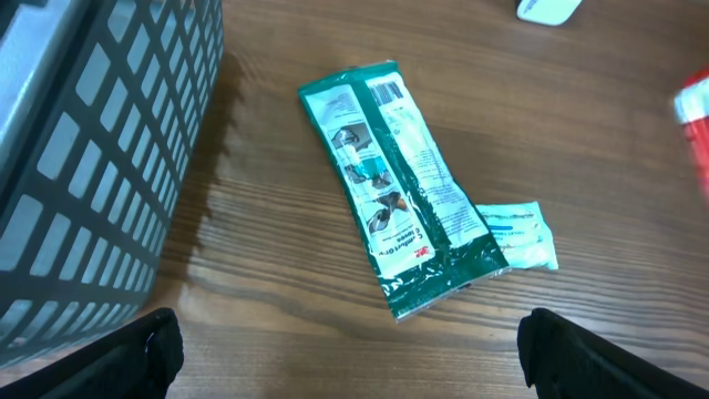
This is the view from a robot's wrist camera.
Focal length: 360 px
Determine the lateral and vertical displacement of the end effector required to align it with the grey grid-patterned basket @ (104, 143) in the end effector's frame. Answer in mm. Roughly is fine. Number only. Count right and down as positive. (-137, -15)
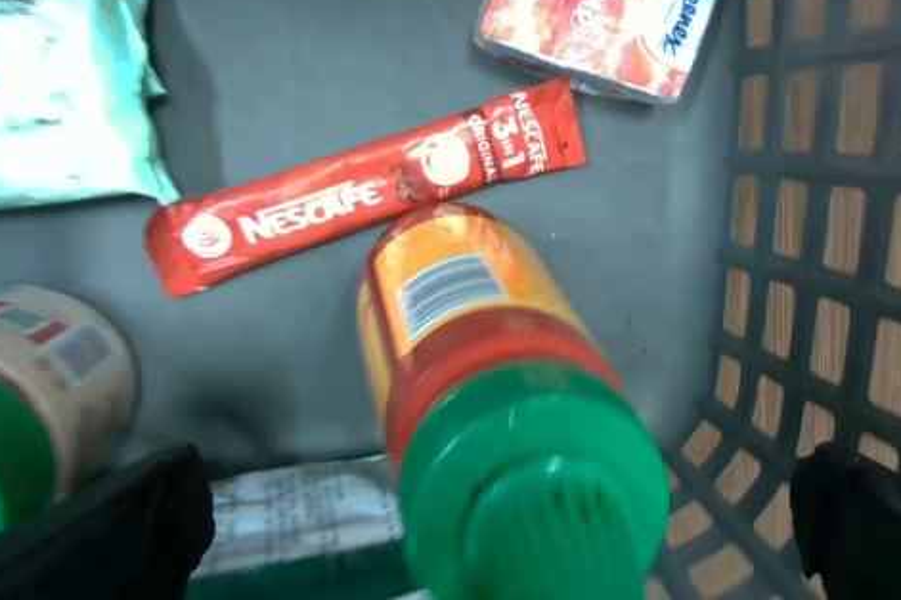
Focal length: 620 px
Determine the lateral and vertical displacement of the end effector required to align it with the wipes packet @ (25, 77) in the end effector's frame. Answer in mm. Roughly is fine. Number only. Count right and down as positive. (-137, -41)
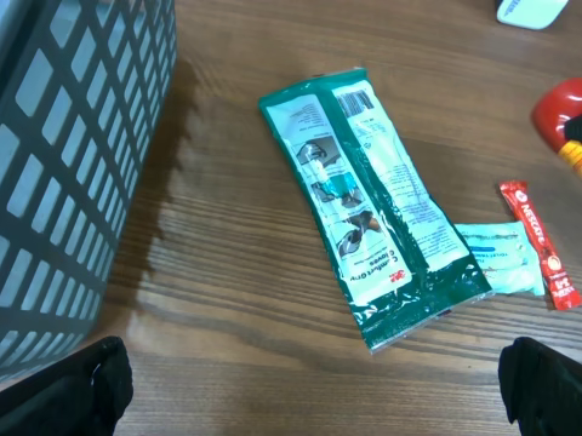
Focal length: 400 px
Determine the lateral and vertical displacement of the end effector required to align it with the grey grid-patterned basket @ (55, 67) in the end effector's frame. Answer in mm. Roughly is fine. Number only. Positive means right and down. (-125, -56)
